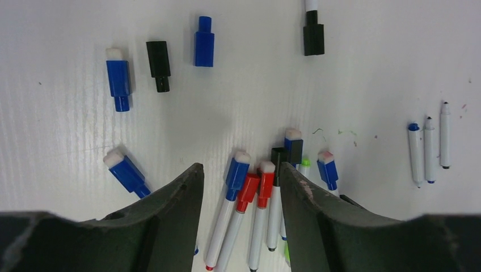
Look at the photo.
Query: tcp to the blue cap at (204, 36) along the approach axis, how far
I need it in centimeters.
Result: 7.8 cm.
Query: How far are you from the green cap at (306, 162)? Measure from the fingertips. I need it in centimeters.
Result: My estimate: 9.6 cm.
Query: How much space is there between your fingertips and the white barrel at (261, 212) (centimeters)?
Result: I'd put it at 9.1 cm.
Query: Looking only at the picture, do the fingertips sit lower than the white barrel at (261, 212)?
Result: No.
